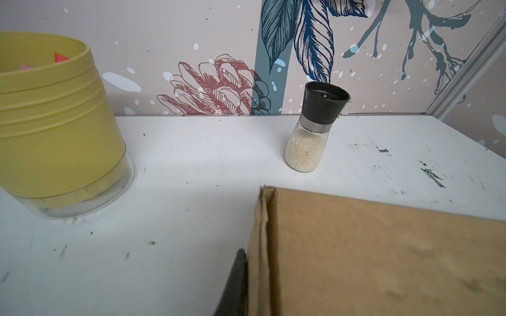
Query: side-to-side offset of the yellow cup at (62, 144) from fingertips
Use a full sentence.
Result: The horizontal offset in the image from the tool tip to the yellow cup at (62, 144) is 16.7 centimeters to the left.
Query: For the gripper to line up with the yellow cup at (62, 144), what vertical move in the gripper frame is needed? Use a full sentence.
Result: Relative to where the jaws point in the wrist view, the yellow cup at (62, 144) is 2.4 centimeters up.
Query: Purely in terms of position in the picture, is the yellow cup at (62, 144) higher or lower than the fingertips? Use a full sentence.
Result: In the picture, the yellow cup at (62, 144) appears higher than the fingertips.
